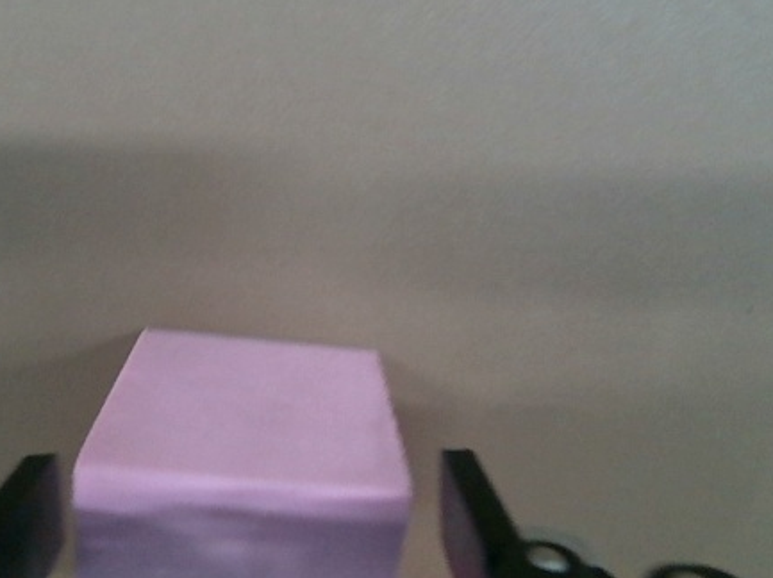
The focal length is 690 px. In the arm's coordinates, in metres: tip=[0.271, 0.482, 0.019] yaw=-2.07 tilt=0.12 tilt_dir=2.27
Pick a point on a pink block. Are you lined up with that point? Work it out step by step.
Pink block: at (241, 498)
Where the gripper would land: (253, 464)
Error right in the picture: about 0.002 m
Error up in the picture: about 0.018 m, after correcting for the viewing angle (in raw pixels, the point is below the landing spot)
Picture right, in the arm's axes = (cos(yaw), sin(yaw)) = (cos(-2.07), sin(-2.07)) = (-0.479, -0.878)
Picture up, in the arm's axes = (-sin(yaw), cos(yaw)) = (0.878, -0.479)
Move = error right * picture right + error up * picture up = 0.002 * (-0.479, -0.878) + 0.018 * (0.878, -0.479) = (0.015, -0.010) m
Goal = tip + move = (0.271, 0.482) + (0.015, -0.010) = (0.286, 0.472) m
Length of the move = sqrt(0.015^2 + (-0.010)^2) = 0.018 m
Lined up (within 0.02 m)? 0.018 < 0.02, so yes
